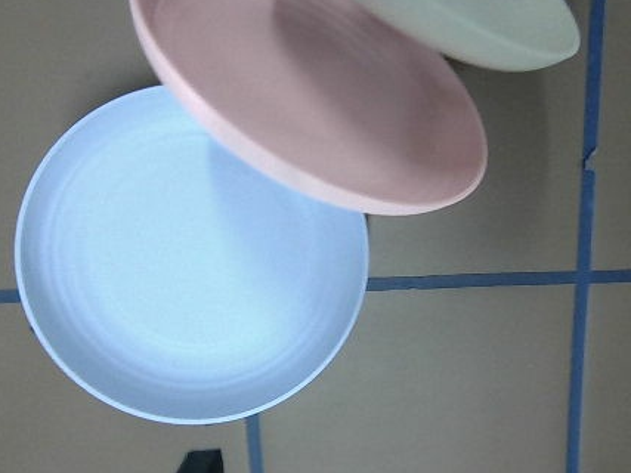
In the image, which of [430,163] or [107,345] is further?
[107,345]

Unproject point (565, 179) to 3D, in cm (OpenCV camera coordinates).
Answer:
(17.1, -3.9, 45.6)

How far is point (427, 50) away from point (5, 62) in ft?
0.866

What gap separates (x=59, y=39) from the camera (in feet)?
1.438

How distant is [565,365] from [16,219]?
397 millimetres

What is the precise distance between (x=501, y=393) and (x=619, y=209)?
161mm

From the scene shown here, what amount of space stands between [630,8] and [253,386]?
0.350 m

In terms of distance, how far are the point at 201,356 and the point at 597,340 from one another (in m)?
0.284

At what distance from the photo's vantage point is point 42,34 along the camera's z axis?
1.437 feet

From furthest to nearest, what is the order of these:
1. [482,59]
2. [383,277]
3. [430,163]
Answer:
[383,277], [430,163], [482,59]

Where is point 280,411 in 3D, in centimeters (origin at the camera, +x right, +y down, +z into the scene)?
(-2.5, 12.8, 50.9)

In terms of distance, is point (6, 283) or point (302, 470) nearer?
point (6, 283)

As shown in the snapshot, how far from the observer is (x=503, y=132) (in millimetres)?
447

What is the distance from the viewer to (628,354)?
19.38 inches

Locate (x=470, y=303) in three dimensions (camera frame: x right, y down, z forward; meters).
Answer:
(0.111, 0.048, 0.483)

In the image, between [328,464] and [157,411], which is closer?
[157,411]

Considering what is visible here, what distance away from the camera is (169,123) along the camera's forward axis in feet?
1.449

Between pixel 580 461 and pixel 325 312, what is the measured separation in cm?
24.2

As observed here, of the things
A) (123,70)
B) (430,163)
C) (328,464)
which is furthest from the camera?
(328,464)

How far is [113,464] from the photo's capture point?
1.721 feet

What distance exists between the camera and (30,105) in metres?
0.451

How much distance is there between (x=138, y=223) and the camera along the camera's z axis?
458 mm

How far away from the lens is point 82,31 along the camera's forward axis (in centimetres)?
43.7
